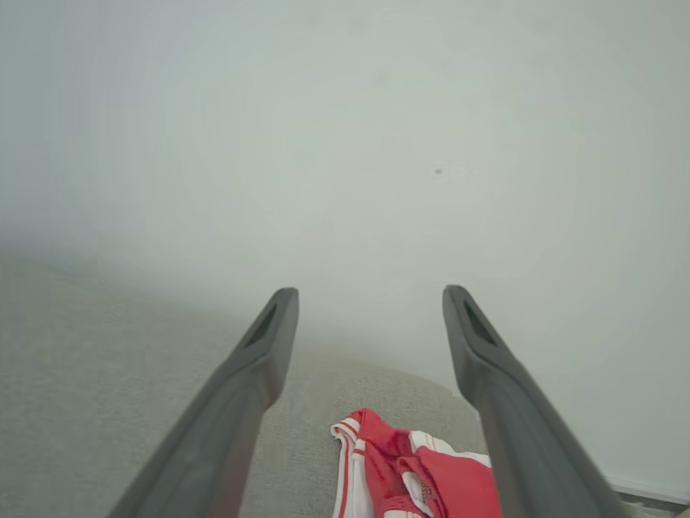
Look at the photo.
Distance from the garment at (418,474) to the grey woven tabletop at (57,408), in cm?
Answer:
25.9cm
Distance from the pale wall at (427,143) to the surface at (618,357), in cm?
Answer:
47.6cm
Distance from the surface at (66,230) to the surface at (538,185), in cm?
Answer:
63.7cm
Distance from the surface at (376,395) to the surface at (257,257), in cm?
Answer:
26.1cm
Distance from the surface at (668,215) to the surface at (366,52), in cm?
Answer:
44.5cm
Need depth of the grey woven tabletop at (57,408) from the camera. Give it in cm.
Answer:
25.8cm
